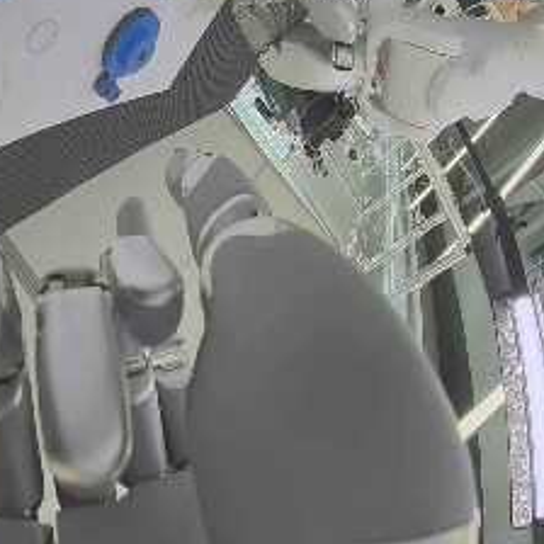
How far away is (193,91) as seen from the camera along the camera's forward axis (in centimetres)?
52.4

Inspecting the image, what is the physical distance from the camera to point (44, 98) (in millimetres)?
211

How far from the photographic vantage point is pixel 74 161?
345 mm

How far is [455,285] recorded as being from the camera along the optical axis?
3.024m

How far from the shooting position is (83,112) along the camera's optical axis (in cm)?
28.1

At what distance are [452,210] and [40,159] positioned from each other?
1.505 metres

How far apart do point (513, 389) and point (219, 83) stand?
0.757 metres

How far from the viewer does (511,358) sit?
569 millimetres

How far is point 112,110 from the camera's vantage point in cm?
34.0

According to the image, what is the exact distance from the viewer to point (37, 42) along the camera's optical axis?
16.3 centimetres

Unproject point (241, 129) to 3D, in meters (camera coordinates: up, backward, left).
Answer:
(0.468, -1.301, 0.117)

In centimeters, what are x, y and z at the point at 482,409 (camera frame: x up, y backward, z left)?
(-54.6, -145.6, -108.4)

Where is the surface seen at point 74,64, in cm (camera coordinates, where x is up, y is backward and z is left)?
(13.8, -21.4, 15.7)

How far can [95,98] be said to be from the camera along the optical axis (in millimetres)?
283

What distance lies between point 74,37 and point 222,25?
265 millimetres
